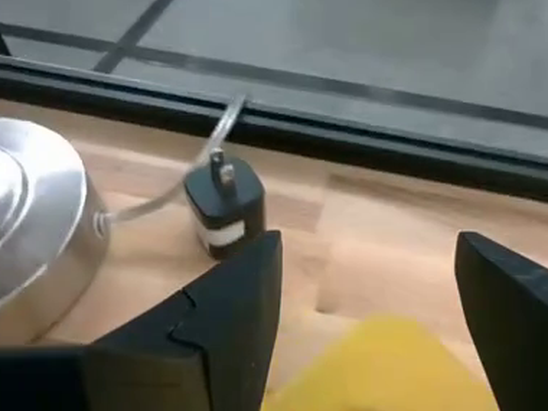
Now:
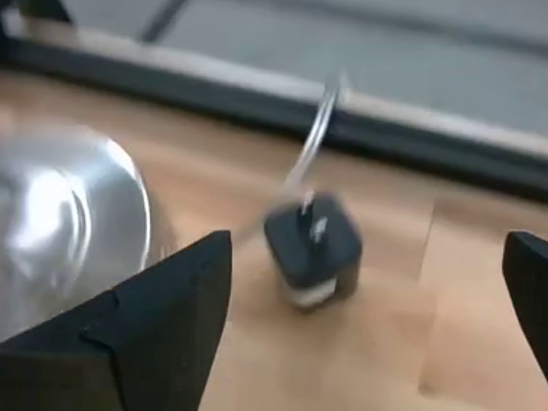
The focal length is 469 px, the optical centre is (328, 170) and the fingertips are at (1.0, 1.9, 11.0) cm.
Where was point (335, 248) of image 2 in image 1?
[241, 189]
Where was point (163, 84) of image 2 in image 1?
[97, 90]
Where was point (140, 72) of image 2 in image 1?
[73, 81]
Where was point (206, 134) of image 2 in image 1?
[132, 133]
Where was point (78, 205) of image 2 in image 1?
[23, 175]
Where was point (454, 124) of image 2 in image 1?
[352, 119]
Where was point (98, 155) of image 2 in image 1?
[41, 139]
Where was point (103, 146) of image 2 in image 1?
[45, 133]
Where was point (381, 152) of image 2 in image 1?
[282, 137]
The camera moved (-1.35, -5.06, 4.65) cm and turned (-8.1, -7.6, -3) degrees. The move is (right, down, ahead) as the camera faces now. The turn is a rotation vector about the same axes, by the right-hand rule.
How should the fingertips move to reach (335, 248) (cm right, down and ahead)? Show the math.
Same point in image 1: (241, 189)
Lens distortion: small
Corrected for the turn = (241, 189) rotated by (8.1, 7.6, 3) degrees = (305, 120)
Disparity in y = 120 - 248 = -128 px
Pixels from centre = 120 - 170 = -50 px
Depth = (focal length * move down - pixels from centre * move ahead) / disparity = (469 * (-5.06) - (-50) * 4.65) / (-128) = (-2373.14 - (-232.5)) / (-128) = -2140.64 / (-128) = 16.7 cm
Right of the camera = (x - centre x) * depth / focal length = (335 - 328) * 16.7 / 469 = 0.2 cm
Down from the camera = (y - centre y) * depth / focal length = (248 - 170) * 16.7 / 469 = 2.8 cm
Offset = (right, down, depth) - fingertips = (0.2, 2.8, 16.7) - (1.0, 1.9, 11.0) = (-0.8, 0.9, 5.7) cm
Between the fingers? no
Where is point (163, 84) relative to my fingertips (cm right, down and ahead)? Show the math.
Same point in image 1: (97, 90)
Lens distortion: small
Corrected for the turn = (97, 90) rotated by (8.1, 7.6, 3) degrees = (169, 16)
Disparity in y = 16 - 84 = -68 px
Pixels from centre = 16 - 170 = -154 px
Depth = (focal length * move down - pixels from centre * move ahead) / disparity = (469 * (-5.06) - (-154) * 4.65) / (-68) = (-2373.14 - (-716.1)) / (-68) = -1657.04 / (-68) = 24.4 cm
Right of the camera = (x - centre x) * depth / focal length = (163 - 328) * 24.4 / 469 = -8.6 cm
Down from the camera = (y - centre y) * depth / focal length = (84 - 170) * 24.4 / 469 = -4.5 cm
Offset = (right, down, depth) - fingertips = (-8.6, -4.5, 24.4) - (1.0, 1.9, 11.0) = (-9.6, -6.4, 13.4) cm
Between the fingers? no
